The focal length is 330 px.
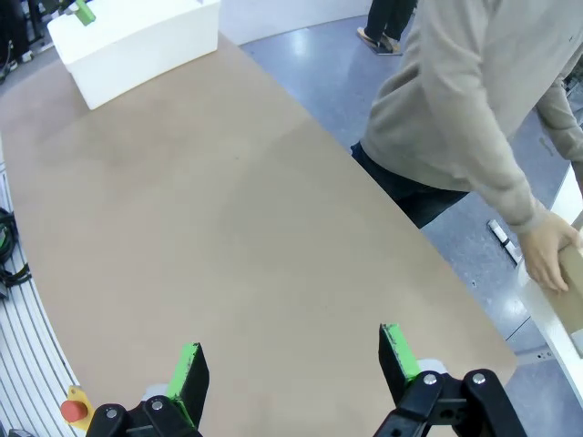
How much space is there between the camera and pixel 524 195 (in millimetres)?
364

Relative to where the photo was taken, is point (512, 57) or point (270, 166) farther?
point (270, 166)

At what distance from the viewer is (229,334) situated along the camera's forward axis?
0.429m

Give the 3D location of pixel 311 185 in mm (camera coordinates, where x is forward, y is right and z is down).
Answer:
(513, 41, -68)

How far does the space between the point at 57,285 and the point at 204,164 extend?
0.319m

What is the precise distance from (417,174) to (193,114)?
1.417 ft

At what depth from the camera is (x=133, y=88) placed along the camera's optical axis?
0.600 m

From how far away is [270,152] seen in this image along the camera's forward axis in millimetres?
536

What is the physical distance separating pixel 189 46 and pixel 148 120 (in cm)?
16.8

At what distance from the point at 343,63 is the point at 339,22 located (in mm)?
498

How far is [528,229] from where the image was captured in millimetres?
385

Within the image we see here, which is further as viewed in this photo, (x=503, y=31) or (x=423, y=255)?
(x=423, y=255)

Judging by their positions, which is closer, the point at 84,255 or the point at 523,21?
the point at 523,21

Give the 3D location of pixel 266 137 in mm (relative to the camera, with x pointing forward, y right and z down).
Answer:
(548, -30, -156)

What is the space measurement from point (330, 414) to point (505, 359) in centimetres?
28.1

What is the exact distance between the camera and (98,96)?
20.99 inches

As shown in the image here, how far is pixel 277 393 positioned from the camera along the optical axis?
0.399 m

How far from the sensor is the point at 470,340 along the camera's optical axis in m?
0.417

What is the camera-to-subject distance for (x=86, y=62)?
0.456 meters

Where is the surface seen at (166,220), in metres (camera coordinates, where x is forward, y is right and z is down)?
(0.492, -0.182, -0.013)

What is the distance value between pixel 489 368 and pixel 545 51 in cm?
47.4
